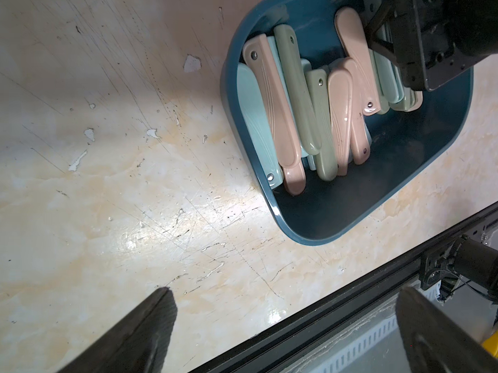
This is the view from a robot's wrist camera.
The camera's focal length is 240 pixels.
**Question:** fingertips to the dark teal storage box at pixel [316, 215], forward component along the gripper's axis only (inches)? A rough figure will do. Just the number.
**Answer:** 4

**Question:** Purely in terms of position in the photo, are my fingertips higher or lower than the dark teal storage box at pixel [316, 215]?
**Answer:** lower

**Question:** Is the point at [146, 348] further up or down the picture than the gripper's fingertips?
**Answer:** down

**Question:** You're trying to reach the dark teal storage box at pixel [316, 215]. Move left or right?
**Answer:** right

